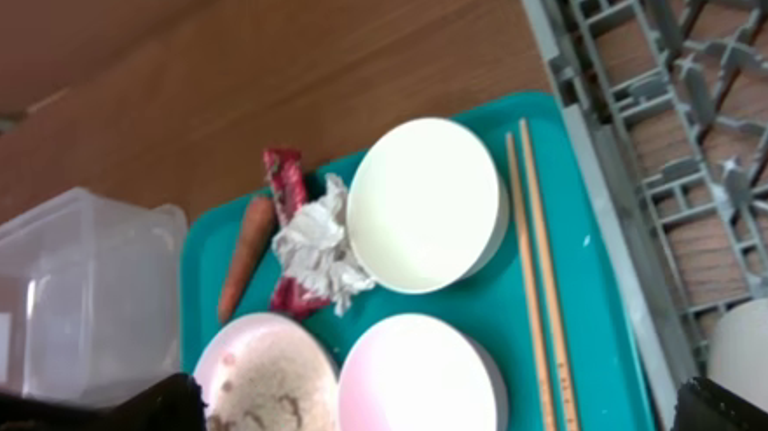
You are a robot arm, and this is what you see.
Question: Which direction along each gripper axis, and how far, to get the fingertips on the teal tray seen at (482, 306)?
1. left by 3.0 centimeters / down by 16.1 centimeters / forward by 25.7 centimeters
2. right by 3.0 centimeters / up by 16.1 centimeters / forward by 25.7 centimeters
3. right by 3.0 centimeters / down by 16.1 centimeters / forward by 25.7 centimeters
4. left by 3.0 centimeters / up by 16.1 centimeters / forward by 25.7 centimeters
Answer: 3

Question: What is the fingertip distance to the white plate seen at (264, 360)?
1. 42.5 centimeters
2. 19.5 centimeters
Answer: 1

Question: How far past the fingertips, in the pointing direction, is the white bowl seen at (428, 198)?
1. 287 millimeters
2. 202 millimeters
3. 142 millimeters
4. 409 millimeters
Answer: 1

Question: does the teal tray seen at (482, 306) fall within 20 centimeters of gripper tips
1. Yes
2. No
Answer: 2

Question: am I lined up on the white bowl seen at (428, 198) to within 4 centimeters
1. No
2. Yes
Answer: 1

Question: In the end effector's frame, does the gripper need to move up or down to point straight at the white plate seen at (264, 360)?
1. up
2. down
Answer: 2

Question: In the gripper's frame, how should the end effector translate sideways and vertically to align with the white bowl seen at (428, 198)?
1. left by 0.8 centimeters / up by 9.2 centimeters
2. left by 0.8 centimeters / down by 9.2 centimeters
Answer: 2

